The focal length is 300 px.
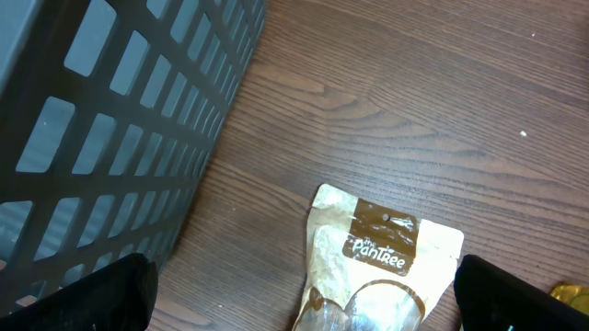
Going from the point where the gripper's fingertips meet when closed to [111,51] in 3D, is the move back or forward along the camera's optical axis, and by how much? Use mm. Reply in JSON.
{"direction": "forward", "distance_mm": 25}

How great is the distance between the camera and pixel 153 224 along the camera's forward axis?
235 mm

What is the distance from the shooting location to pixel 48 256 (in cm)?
13.2

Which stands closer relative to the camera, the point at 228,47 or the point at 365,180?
the point at 228,47

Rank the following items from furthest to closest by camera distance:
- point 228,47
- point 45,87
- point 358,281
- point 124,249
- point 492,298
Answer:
1. point 358,281
2. point 228,47
3. point 124,249
4. point 45,87
5. point 492,298

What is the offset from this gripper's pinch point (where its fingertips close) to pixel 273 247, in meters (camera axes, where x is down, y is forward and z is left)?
(0.054, 0.227, 0.023)

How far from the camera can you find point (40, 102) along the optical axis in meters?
0.099

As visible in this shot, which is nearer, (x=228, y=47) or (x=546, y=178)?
(x=228, y=47)

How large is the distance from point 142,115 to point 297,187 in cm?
19.2

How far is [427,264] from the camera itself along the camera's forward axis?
0.300m

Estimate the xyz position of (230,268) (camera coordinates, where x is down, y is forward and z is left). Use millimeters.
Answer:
(111, 324, 71)

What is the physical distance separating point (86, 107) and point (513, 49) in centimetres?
39.8

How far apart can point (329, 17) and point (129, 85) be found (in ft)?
0.870

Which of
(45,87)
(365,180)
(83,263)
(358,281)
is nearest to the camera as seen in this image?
(45,87)

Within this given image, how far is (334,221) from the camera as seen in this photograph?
0.307m

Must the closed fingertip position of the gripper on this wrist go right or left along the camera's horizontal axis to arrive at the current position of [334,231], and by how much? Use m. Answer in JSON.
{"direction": "right", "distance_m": 0.040}

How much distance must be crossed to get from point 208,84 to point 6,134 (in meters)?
0.152

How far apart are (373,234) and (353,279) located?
0.048 m

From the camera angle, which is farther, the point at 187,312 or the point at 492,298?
the point at 187,312

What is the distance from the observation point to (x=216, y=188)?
330mm

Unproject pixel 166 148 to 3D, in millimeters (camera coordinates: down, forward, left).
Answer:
(-12, 206, 90)

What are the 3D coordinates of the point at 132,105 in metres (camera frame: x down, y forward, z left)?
(-0.030, 0.148, 0.082)

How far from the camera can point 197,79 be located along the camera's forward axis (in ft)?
0.688

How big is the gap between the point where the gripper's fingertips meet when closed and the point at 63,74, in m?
0.104

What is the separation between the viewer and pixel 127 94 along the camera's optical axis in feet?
0.464

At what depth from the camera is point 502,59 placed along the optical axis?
0.325 metres

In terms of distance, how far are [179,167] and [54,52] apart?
0.510ft
